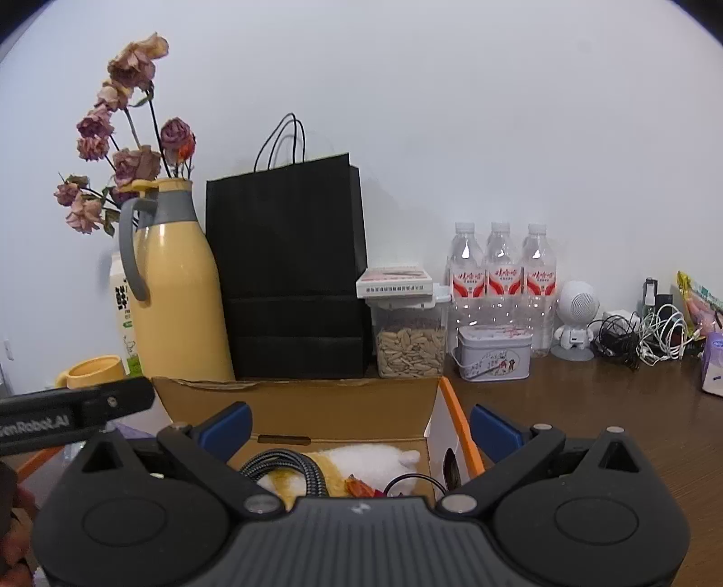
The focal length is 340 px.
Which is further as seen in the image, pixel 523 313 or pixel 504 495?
pixel 523 313

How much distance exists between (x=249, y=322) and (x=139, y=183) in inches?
10.68

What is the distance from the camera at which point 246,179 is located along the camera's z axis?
1.529 ft

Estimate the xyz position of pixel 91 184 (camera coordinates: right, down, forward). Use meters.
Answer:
(-0.704, -0.369, 0.599)

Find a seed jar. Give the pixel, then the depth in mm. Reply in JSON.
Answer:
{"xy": [408, 339], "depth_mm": 458}

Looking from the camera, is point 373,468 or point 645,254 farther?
point 645,254

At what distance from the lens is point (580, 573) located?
32 mm

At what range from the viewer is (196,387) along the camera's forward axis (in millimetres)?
326

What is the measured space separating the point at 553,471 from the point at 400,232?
1.693 ft

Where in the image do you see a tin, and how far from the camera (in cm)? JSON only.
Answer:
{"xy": [492, 360], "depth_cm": 44.0}

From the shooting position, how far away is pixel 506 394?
0.403 meters

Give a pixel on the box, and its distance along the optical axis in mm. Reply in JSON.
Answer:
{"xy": [315, 411], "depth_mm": 321}

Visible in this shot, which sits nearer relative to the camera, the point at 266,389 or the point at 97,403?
the point at 97,403

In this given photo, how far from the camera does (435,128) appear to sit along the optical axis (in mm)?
494

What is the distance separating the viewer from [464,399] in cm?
40.5

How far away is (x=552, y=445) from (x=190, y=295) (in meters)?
0.413

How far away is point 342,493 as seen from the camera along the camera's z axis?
0.191 metres

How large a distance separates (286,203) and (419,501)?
47.1cm

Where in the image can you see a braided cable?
(299, 467)

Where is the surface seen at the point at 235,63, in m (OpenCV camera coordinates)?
(-0.259, -0.537, 0.494)

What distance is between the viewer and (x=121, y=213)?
303 millimetres
